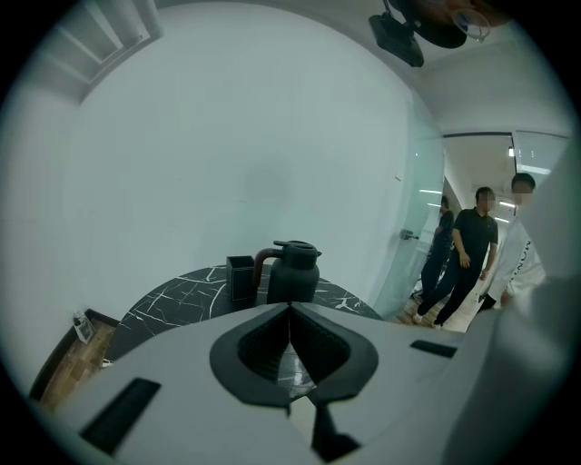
> Does point column 183, row 262 or point column 282, row 261 sit farther from the camera? Format: JSON
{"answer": "point column 183, row 262"}
> Find the distance between point column 351, row 270 and the camera. Give it in cm. Format: JSON
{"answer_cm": 91.6}
> Please compute the straight-line distance between point column 398, row 227 and point column 351, row 270. Give it in cm. Format: JSON
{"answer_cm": 57.3}
> Tell me the distance from the camera to point column 398, row 227. Give it in cm. Format: JSON
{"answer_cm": 97.8}
> Is point column 195, row 282 set back farther from the camera than point column 385, row 128? Format: JSON
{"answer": false}
